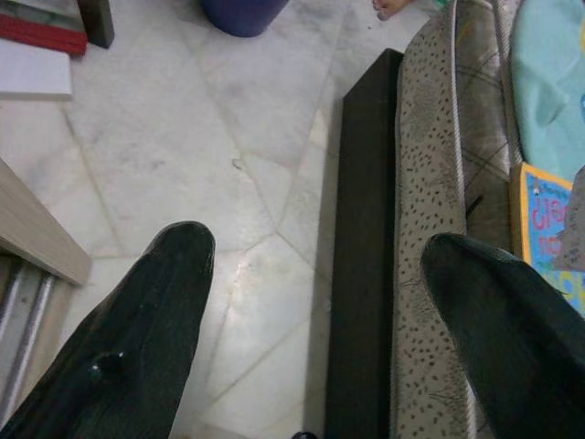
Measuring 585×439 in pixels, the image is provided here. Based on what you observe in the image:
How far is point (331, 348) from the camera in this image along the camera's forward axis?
29.75 inches

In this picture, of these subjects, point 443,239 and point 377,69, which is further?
point 377,69

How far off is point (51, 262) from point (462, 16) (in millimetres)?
687

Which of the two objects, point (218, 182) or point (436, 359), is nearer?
point (436, 359)

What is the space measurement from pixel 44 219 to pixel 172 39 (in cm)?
61.9

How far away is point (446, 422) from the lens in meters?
0.45

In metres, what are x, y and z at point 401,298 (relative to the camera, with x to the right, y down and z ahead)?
(0.167, 0.125, 0.579)

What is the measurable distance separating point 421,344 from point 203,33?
2.618 feet

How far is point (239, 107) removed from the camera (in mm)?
844

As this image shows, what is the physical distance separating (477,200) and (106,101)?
69.5 cm

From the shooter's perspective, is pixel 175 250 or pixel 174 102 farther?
pixel 174 102

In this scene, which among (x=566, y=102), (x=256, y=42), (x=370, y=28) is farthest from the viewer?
(x=370, y=28)

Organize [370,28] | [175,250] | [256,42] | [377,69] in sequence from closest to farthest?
1. [175,250]
2. [377,69]
3. [256,42]
4. [370,28]

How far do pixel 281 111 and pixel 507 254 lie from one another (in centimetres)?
84.1

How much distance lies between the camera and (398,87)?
753 mm

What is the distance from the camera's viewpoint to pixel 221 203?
0.77m

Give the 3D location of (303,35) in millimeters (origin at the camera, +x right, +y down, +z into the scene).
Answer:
(24, -470, 957)

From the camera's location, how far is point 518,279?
0.233 ft

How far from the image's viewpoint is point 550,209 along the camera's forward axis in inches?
17.48

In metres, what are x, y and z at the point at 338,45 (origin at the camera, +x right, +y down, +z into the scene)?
(0.118, -0.460, 0.990)

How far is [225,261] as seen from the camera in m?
0.74

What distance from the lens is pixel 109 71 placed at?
758 mm

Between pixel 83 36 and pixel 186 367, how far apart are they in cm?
84.6
